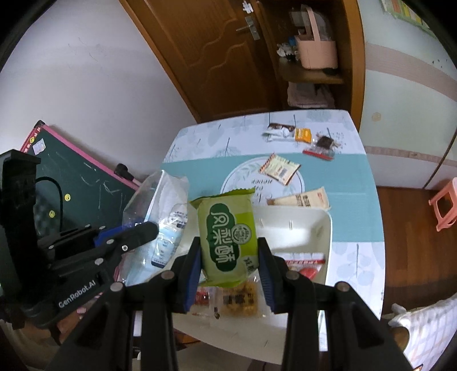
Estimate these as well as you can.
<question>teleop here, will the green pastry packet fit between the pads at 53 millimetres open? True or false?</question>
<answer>True.</answer>
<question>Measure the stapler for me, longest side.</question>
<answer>I'd need a view that shows the stapler, and this one doesn't.</answer>
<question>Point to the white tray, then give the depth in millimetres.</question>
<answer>(319,225), 276 millimetres</answer>
